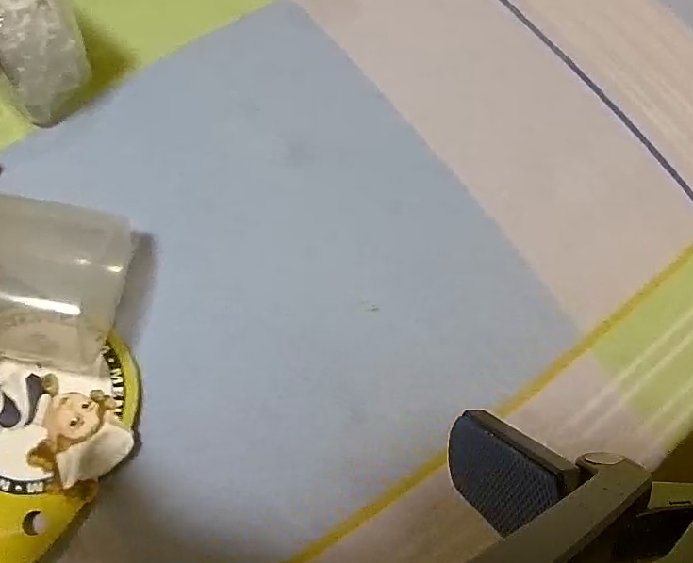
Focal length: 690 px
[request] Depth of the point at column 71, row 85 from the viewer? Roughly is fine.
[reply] Looks like 23 cm.
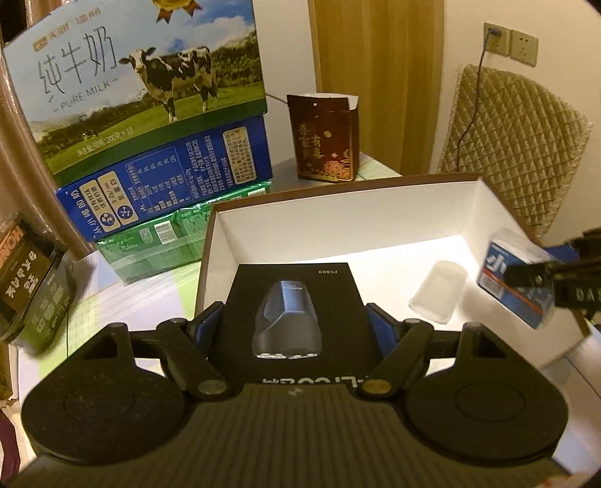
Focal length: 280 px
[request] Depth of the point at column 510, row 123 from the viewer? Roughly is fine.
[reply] Looks like 53 cm.
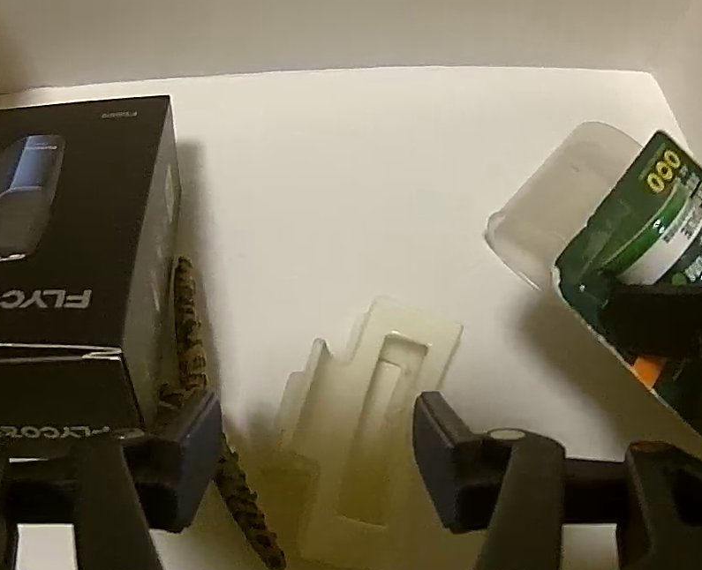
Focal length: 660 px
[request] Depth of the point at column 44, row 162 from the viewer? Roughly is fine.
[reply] Looks like 19 cm.
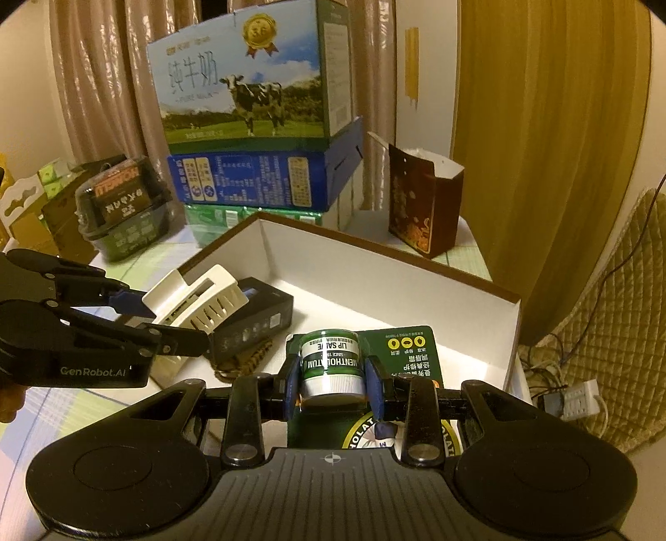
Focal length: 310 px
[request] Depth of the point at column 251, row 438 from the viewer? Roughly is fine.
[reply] Looks like 6 cm.
